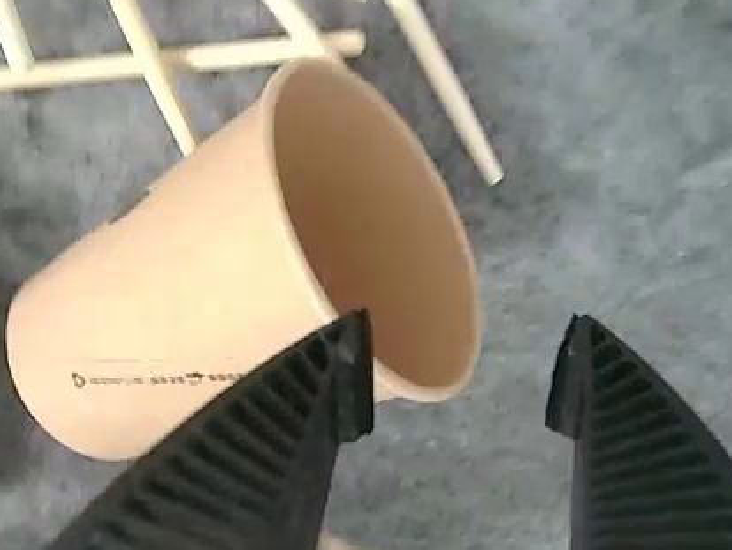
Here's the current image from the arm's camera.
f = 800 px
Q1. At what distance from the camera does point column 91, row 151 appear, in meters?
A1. 0.212 meters.

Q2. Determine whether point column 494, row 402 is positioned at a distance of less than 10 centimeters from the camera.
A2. No.

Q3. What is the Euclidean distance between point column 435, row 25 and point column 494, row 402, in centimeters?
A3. 10.8 centimeters.

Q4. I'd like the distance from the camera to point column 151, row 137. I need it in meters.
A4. 0.209 meters.

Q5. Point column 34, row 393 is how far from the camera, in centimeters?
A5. 18.4 centimeters.

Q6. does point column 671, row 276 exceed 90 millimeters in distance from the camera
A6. Yes.

